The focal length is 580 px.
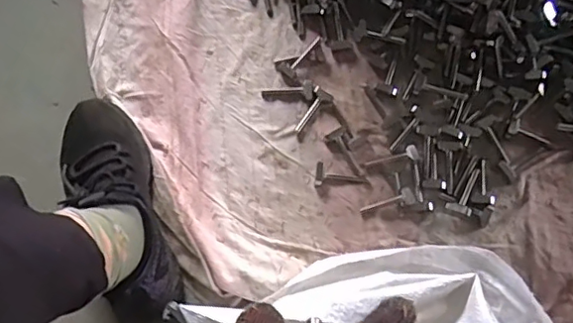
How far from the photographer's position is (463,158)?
660mm

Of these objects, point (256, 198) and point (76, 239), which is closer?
point (76, 239)

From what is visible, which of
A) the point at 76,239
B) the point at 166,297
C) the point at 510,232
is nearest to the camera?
the point at 76,239

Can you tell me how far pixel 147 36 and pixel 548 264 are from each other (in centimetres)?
53.3

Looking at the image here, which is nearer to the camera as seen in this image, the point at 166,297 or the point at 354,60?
the point at 166,297

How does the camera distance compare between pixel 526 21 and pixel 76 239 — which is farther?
pixel 526 21

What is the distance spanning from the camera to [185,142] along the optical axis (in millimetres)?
660

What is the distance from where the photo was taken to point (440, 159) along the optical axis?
66.0 centimetres

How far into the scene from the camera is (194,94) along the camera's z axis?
0.680 metres

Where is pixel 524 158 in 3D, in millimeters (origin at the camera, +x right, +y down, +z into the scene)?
(274, -4, 667)

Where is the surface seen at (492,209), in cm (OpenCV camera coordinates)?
(22.8, 5.3, 64.1)

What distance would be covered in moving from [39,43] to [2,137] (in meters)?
0.126

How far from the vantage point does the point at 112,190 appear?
546mm

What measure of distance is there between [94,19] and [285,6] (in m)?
0.235

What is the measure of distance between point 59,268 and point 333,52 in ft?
1.369

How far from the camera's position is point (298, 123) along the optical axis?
676mm

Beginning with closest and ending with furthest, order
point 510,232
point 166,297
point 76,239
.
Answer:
point 76,239, point 166,297, point 510,232

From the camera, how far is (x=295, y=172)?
25.98 inches

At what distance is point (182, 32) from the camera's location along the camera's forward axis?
0.699 metres

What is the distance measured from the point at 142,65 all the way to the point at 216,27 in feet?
0.335

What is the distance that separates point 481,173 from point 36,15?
1.876 feet

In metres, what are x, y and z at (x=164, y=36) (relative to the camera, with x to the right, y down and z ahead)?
(-0.146, -0.150, 0.694)

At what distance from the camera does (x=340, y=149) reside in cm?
66.4
